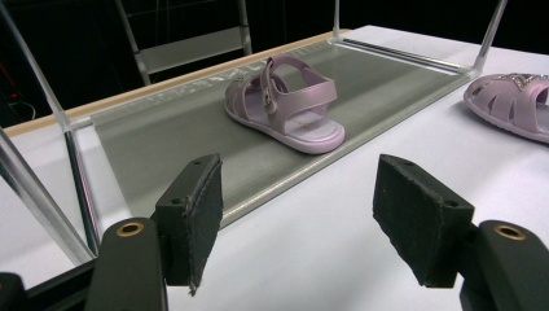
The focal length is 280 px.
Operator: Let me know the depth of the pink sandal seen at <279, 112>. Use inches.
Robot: 10.0 inches
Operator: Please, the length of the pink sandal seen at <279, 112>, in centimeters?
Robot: 11.3 centimeters
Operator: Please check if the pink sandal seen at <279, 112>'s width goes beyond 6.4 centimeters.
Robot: yes
